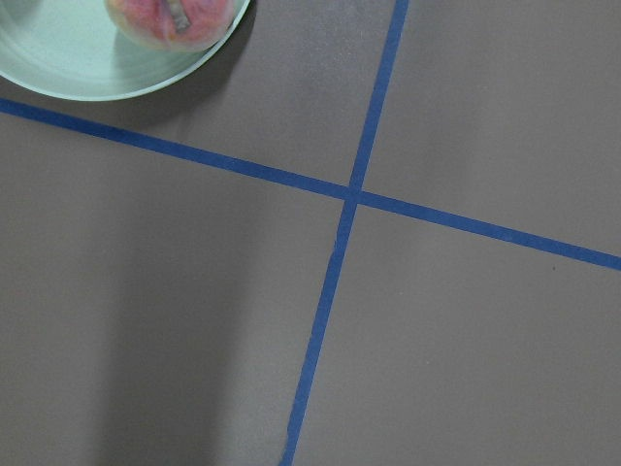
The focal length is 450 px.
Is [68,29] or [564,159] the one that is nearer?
[68,29]

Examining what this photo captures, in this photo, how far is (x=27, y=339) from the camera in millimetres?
328

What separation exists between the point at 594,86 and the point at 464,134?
0.367 ft

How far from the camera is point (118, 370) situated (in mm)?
332

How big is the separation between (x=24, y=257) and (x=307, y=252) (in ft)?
0.681

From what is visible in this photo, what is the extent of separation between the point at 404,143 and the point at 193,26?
0.169 m

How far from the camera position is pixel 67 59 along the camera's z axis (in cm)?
32.2

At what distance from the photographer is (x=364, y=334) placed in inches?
13.45

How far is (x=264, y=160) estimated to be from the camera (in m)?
0.337

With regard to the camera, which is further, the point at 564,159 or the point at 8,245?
the point at 564,159

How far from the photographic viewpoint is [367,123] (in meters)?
0.341

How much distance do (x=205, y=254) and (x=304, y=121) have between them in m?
0.125

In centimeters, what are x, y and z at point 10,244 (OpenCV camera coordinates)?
(-22.0, 0.9, 32.7)

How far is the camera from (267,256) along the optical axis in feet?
1.107

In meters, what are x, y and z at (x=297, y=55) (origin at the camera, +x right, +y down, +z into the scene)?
(-0.010, -0.133, 0.338)

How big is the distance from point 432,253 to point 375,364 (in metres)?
0.095

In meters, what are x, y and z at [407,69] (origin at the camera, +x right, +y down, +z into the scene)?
(0.074, -0.124, 0.343)

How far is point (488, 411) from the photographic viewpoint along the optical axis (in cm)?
34.7

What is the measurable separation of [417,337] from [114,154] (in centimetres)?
26.6

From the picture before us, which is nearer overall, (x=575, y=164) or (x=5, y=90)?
(x=5, y=90)

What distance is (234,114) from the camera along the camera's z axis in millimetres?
336
